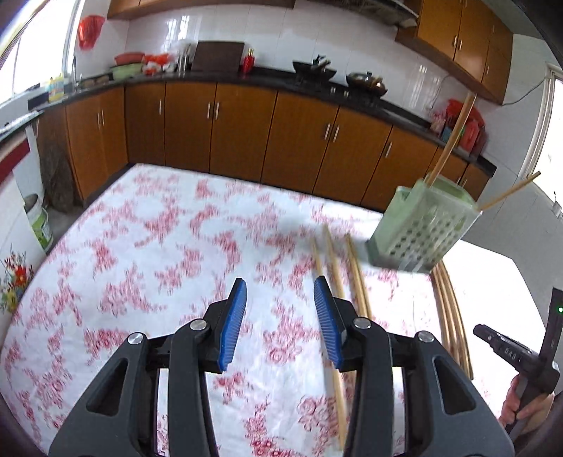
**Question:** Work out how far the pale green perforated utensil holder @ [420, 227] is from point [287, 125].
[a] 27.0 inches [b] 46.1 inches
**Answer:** [b]

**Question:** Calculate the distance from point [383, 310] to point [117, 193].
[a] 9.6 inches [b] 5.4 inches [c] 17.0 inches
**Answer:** [c]

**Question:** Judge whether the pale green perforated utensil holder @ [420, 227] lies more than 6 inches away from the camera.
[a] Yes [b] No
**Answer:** [a]

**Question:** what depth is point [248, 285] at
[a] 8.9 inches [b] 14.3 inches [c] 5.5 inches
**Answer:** [a]

